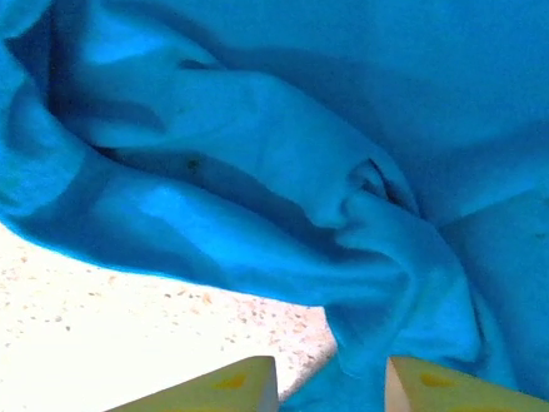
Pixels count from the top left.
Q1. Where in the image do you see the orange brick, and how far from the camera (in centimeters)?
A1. No orange brick visible

Q2. Does this frame include the teal-blue t-shirt?
A2. Yes

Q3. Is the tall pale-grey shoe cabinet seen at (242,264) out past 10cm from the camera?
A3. Not in frame

